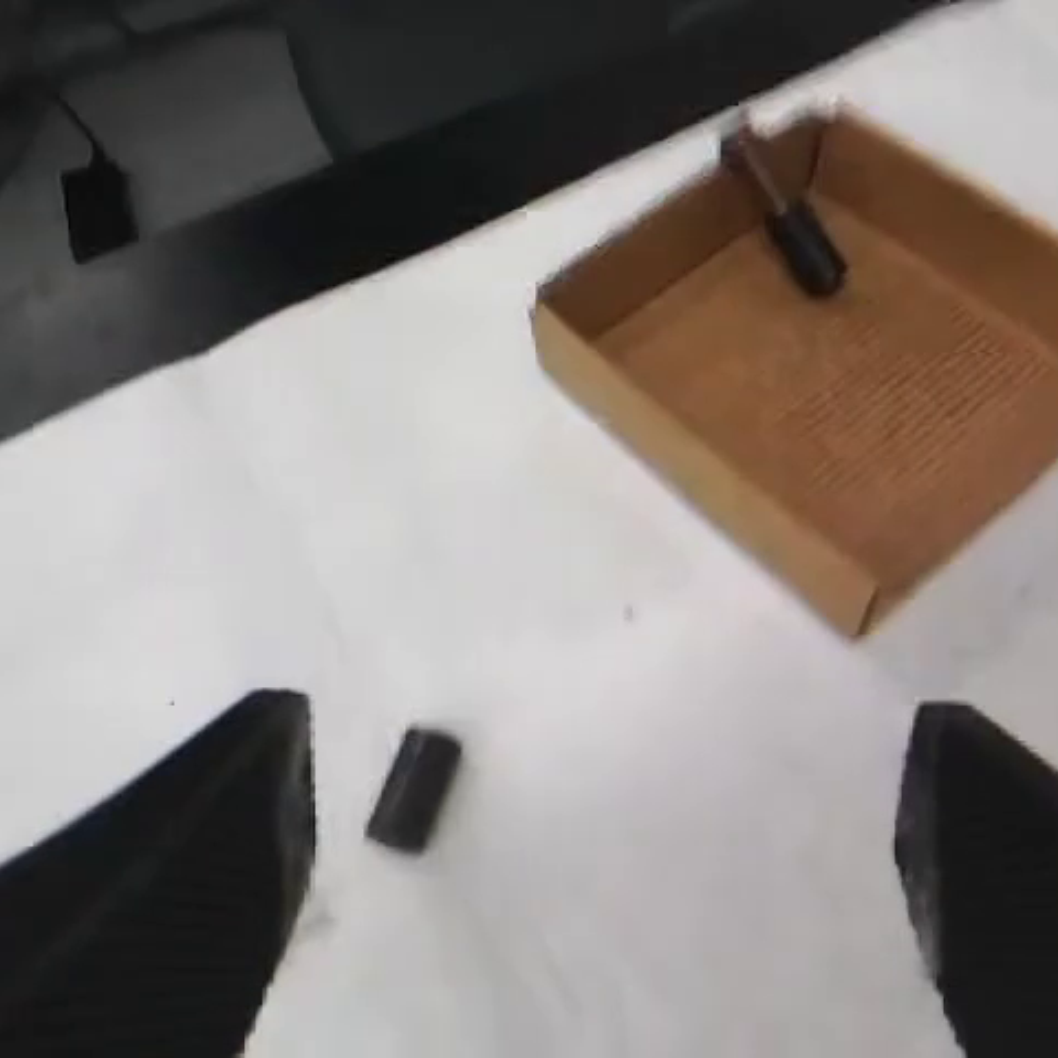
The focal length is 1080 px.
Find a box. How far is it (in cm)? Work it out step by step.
Position in the image: (686, 472)
Edge pixels: (684, 190), (1027, 490)
Size in the image = √((1027 - 684)² + (490 - 190)²) = 456 px
True size ≈ 16.3 cm
Distance = focal length × true size / size in the image = 1080 × 16.3 / 456 = 38.6 cm
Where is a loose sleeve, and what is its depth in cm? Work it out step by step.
Position in the image: (415, 785)
Edge pixels: (386, 777), (445, 801)
Size in the image = √((445 - 386)² + (801 - 777)²) = 64 px
True size ≈ 1.9 cm
Distance = focal length × true size / size in the image = 1080 × 1.9 / 64 = 32.1 cm
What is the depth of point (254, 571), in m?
0.363
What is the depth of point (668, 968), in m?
0.296
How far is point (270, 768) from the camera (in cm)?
10.3
